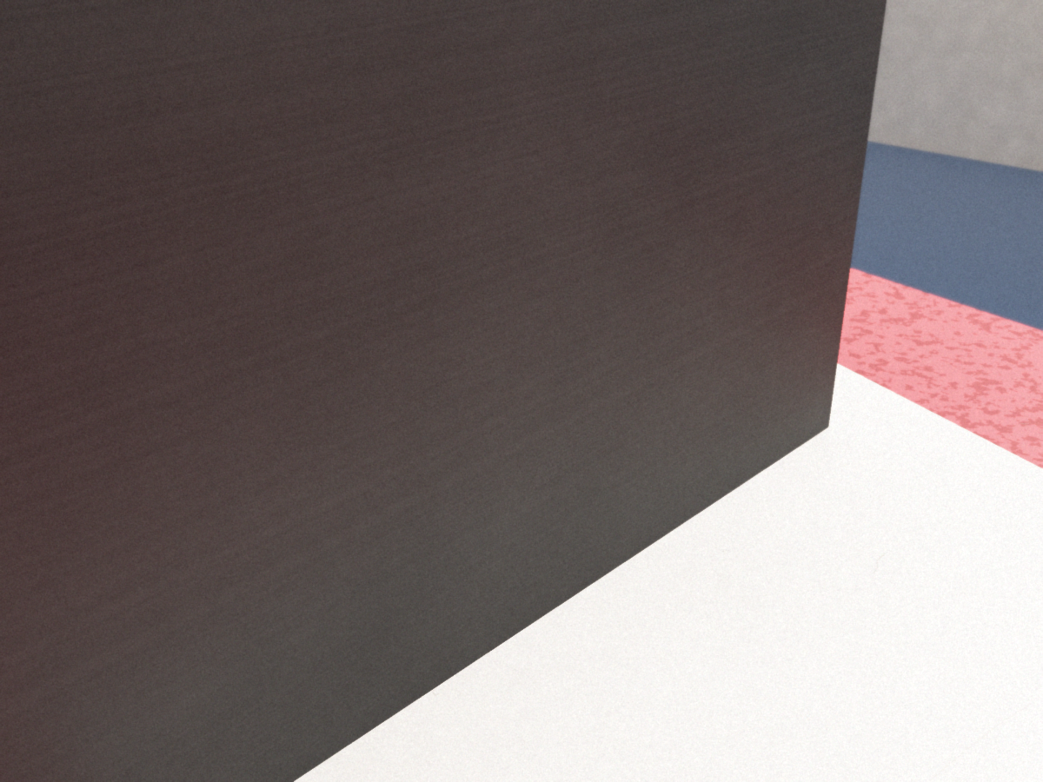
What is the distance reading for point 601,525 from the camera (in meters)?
0.33

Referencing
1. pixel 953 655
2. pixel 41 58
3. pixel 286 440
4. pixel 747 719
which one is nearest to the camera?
pixel 41 58

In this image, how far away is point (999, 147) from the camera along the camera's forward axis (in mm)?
3718

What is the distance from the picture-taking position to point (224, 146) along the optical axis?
0.695ft

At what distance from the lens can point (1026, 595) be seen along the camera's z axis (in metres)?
0.34

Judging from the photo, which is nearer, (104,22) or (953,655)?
(104,22)

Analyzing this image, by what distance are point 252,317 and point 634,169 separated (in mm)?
107

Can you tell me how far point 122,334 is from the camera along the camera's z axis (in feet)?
0.68

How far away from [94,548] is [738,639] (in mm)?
161

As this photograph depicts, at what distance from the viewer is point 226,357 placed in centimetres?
22.5

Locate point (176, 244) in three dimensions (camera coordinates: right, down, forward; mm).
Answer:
(-54, -23, 211)

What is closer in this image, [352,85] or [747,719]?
[352,85]

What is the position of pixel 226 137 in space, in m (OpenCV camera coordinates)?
(-0.046, -0.040, 0.212)

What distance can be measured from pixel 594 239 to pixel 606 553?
0.283ft

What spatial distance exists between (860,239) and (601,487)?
290.9cm

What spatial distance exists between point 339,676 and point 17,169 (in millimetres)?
128

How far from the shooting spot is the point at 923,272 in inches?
115.01

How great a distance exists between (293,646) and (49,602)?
0.06 meters

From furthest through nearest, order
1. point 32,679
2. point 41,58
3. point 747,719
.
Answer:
point 747,719
point 32,679
point 41,58

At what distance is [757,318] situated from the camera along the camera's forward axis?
14.36 inches

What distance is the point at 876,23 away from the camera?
0.37m

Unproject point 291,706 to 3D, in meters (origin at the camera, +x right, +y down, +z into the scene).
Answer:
(-0.045, 0.062, 0.265)
